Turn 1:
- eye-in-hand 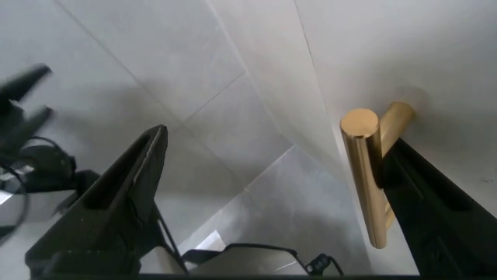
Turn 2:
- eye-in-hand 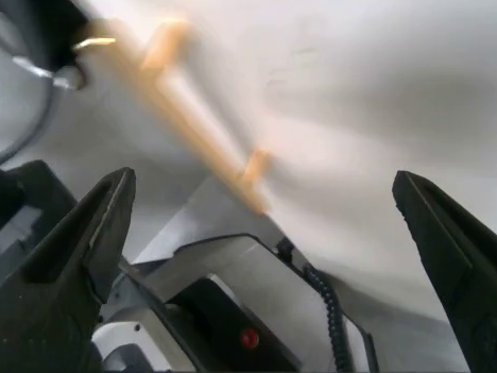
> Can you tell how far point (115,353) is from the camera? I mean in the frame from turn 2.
Point (115,353) sits 36.1 cm from the camera.
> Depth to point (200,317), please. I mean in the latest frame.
Point (200,317) appears at a camera distance of 61.4 cm.
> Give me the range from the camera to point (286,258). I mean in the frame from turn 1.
Point (286,258) appears at a camera distance of 57.4 cm.
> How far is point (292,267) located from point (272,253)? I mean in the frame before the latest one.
As the crow flies, point (292,267) to point (272,253) is 6.0 cm.
